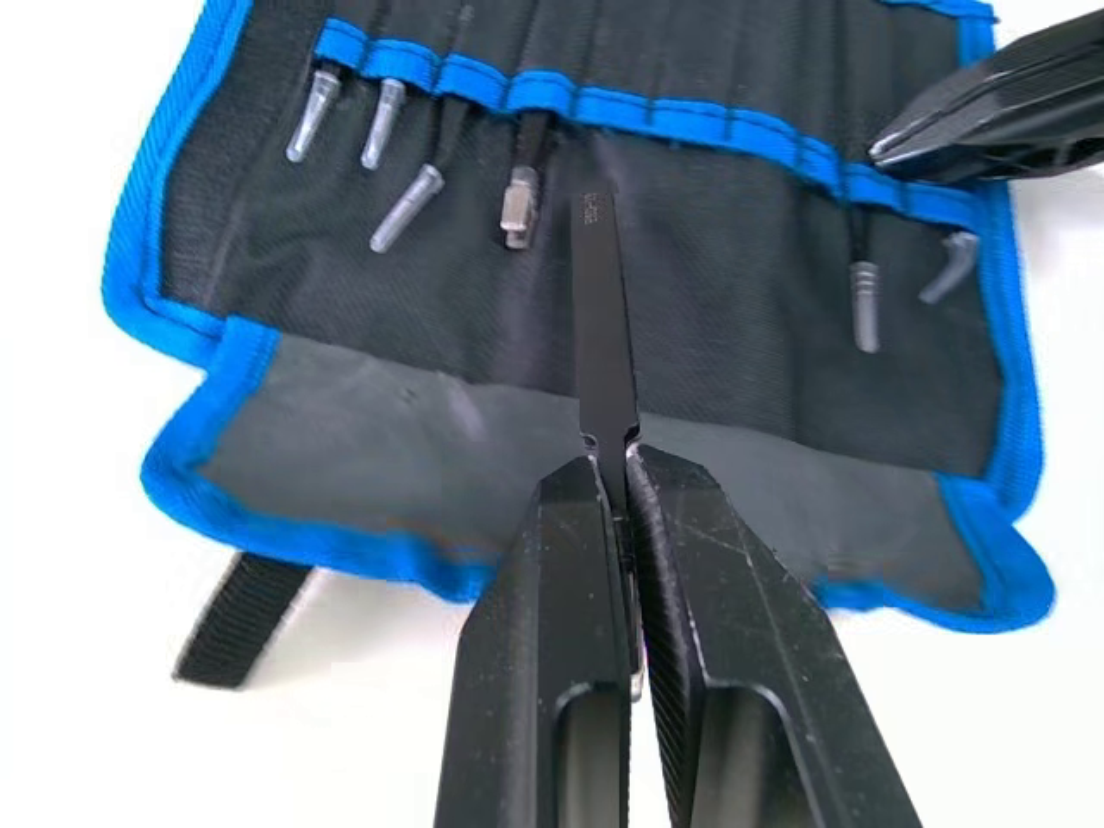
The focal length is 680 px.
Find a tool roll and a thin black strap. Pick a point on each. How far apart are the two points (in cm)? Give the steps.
Tool roll: pixel (376, 421), depth: about 13.1 cm
Thin black strap: pixel (250, 602), depth: about 11.7 cm
Gap in the image plane: about 3.7 cm
Depth gap = 13.1 - 11.7 = 1.4 cm
Distance = sqrt(gap in the image plane^2 + depth gap^2) = sqrt(3.7^2 + 1.4^2) = 4.0 cm
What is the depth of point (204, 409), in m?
0.125
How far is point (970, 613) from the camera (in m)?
0.136
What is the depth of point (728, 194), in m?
0.165
